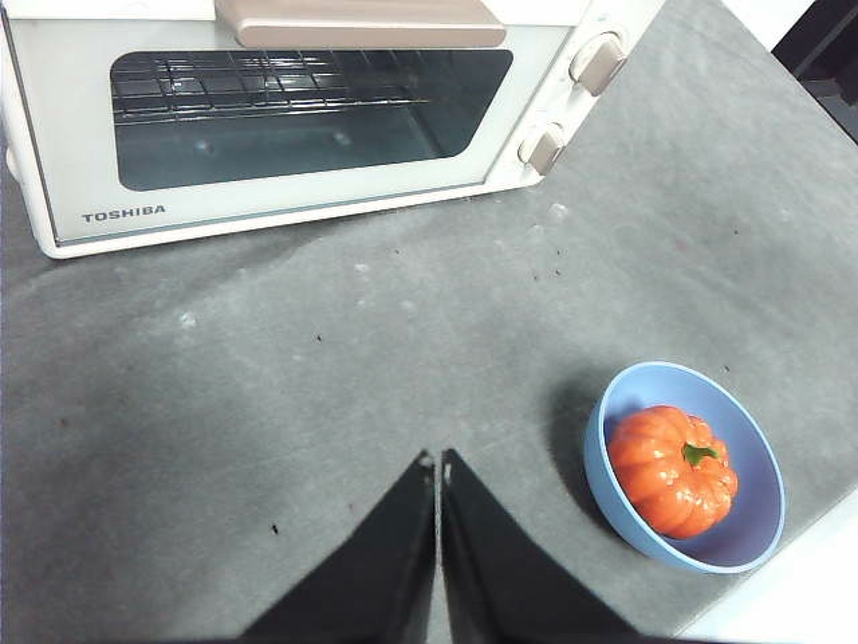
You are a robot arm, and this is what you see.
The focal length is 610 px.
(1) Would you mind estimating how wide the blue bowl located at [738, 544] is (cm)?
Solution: 13.2 centimetres
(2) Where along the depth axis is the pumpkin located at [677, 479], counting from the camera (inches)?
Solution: 14.5 inches
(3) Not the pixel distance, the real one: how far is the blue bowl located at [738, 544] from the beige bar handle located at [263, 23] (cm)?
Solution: 38.6 centimetres
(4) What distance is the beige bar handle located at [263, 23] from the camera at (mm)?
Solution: 238 millimetres
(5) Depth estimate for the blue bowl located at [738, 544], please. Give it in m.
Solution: 0.380 metres
